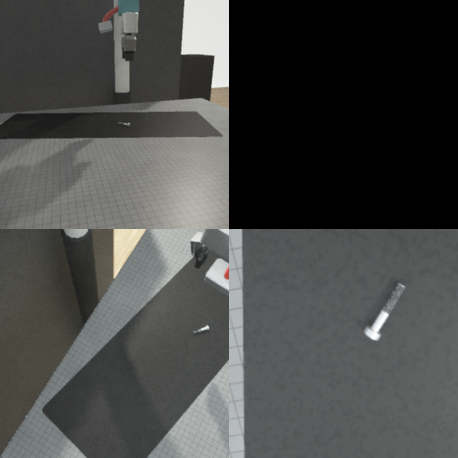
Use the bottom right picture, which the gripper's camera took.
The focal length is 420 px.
Question: If I drew a straight line from the bolt at (384, 314) to the spot at pixel (305, 304), how long would it be?
Answer: roughly 5.5 centimeters

Question: From the camera, how far is the bolt at (384, 314)?
Answer: roughly 28.1 centimeters

Question: Looking at this photo, what's the depth of the spot at pixel (298, 363)?
Answer: roughly 30.8 centimeters

Question: Camera-to-spot at pixel (312, 453) range?
Answer: roughly 32.4 centimeters

Question: What is the distance between the camera and the spot at pixel (305, 304)?
Answer: roughly 29.7 centimeters

Question: The spot at pixel (286, 381) is less than 14 centimeters from camera, true? (yes/no)
Answer: no

Question: Roughly how far is the spot at pixel (298, 363) from the spot at pixel (312, 453) in the actual scene?
Answer: roughly 7.1 centimeters

